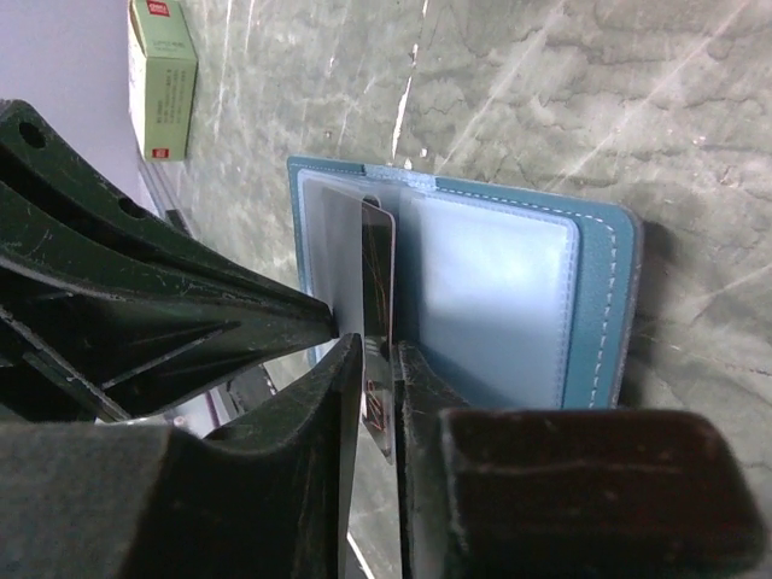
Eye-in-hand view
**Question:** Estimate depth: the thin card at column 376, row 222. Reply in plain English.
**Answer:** Estimated at 140 mm.

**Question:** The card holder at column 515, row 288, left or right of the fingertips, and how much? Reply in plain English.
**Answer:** Close to 30 mm to the right.

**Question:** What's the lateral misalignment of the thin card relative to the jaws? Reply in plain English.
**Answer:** 2 mm to the left or so.

